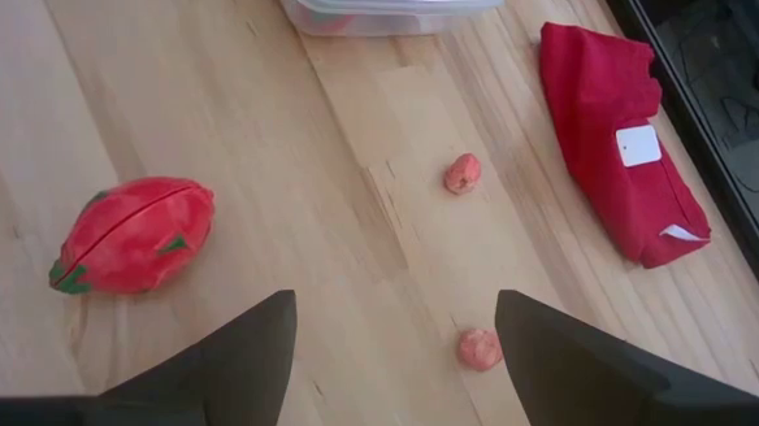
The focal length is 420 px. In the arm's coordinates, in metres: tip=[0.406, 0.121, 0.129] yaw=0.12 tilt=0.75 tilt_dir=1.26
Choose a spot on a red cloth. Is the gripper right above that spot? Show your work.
Red cloth: at (602, 87)
Going straight down, the gripper lands at: (289, 335)
Offset right in the picture ~ 0.250 m
Offset up in the picture ~ 0.211 m
Picture right, in the arm's axes = (cos(yaw), sin(yaw)) = (cos(0.12), sin(0.12)) = (0.993, 0.120)
Picture up, in the arm's axes = (-sin(yaw), cos(yaw)) = (-0.120, 0.993)
Move = offset right * picture right + offset up * picture up = 0.250 * (0.993, 0.120) + 0.211 * (-0.120, 0.993) = (0.223, 0.240) m
Goal = tip + move = (0.406, 0.121) + (0.223, 0.240) = (0.629, 0.361) m
Length of the move = sqrt(0.223**2 + 0.240**2) = 0.328 m
Lined up (within 0.02 m)? 0.328 >= 0.02, so no
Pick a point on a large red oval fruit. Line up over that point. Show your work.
Large red oval fruit: at (142, 224)
Going straight down, the gripper lands at: (289, 335)
Offset right in the picture ~ -0.076 m
Offset up in the picture ~ 0.040 m
Picture right, in the arm's axes = (cos(yaw), sin(yaw)) = (cos(0.12), sin(0.12)) = (0.993, 0.120)
Picture up, in the arm's axes = (-sin(yaw), cos(yaw)) = (-0.120, 0.993)
Move = offset right * picture right + offset up * picture up = -0.076 * (0.993, 0.120) + 0.040 * (-0.120, 0.993) = (-0.080, 0.031) m
Goal = tip + move = (0.406, 0.121) + (-0.080, 0.031) = (0.326, 0.152) m
Length of the move = sqrt((-0.080)**2 + 0.031**2) = 0.086 m
Lined up before moving (within 0.02 m)? 0.086 >= 0.02, so no
